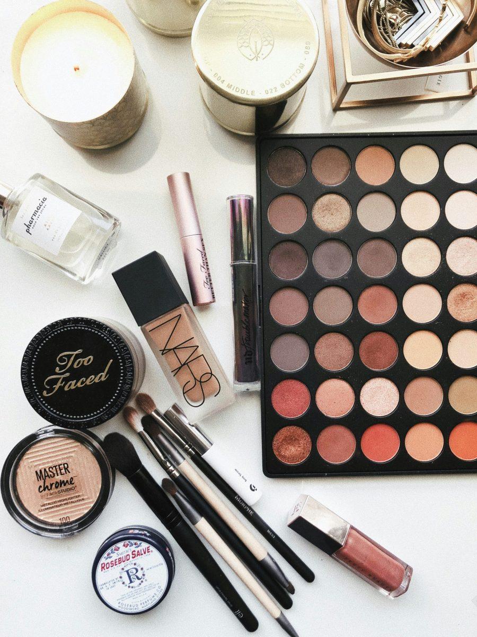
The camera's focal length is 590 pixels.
Tell me the distance from the viewpoint to the nars foundation bottle at x=175, y=336.
A: 22.9 cm
B: 39.2 cm

B

What's the distance from my viewpoint to the tin lid with embossed text at x=78, y=372?
A: 62.9 cm
B: 23.1 cm
C: 103.8 cm
D: 38.1 cm

D

Range to the urban decay lipstick tube at x=244, y=292?
A: 41.1 cm
B: 19.7 cm

A

For this image, determine the depth of the point at x=282, y=442.
A: 25.4 cm
B: 68.9 cm
C: 15.4 cm
D: 41.8 cm

D

